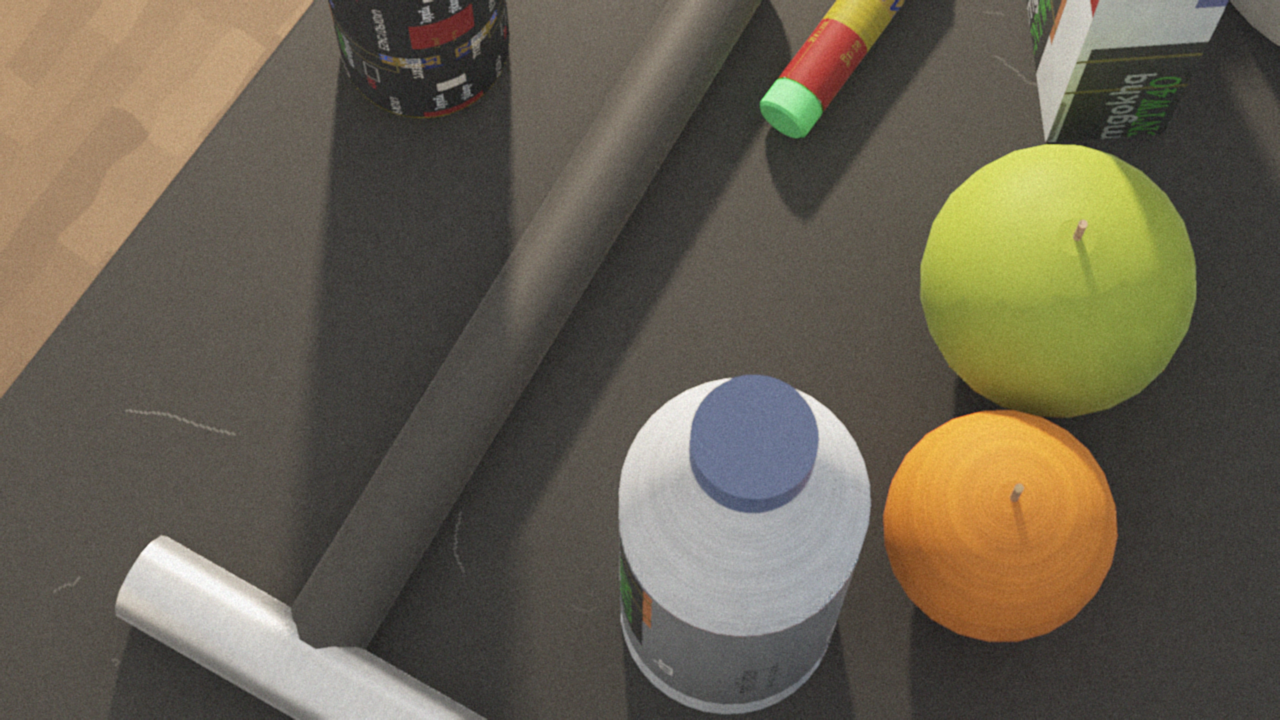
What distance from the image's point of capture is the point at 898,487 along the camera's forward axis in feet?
2.492

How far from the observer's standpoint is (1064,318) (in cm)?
74.8

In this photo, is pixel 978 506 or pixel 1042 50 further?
pixel 1042 50

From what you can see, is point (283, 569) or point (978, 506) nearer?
point (978, 506)

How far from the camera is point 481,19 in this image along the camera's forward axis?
0.790 meters

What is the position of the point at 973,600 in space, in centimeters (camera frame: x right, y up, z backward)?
(9.2, -6.6, -74.3)

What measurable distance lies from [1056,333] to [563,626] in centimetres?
16.7

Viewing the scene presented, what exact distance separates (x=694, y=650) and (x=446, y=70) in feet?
0.666

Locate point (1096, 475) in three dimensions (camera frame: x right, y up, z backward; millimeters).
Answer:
(128, -32, -753)

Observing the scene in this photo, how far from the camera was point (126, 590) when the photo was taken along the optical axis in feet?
2.516

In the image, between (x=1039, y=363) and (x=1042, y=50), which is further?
(x=1042, y=50)

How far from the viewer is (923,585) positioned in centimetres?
75.1

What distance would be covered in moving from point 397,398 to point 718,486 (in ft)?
0.699

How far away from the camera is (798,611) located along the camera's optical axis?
667 millimetres

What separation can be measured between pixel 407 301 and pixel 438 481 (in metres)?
0.069

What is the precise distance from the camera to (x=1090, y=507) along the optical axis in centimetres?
74.5

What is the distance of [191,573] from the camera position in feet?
2.521

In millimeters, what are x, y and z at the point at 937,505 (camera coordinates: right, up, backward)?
(82, -40, -744)

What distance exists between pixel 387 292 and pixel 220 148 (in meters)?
0.071

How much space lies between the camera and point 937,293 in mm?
770

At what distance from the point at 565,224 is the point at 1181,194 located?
7.57 inches
